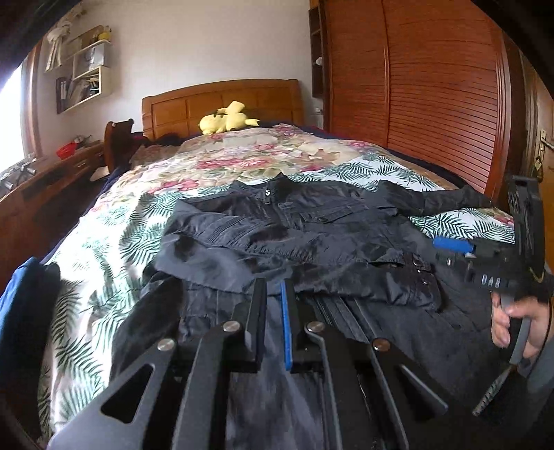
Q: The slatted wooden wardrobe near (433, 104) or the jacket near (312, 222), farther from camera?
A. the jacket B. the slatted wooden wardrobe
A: B
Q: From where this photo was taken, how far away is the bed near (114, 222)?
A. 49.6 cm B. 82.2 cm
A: A
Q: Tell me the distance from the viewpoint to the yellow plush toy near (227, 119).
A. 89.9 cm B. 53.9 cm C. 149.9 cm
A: C
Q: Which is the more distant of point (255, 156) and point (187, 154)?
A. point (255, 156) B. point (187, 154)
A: B
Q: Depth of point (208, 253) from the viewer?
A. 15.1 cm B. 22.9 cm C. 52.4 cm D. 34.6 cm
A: D
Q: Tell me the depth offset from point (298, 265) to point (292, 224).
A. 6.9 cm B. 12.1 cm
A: B
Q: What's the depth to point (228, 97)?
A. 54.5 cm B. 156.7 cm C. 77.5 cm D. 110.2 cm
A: B
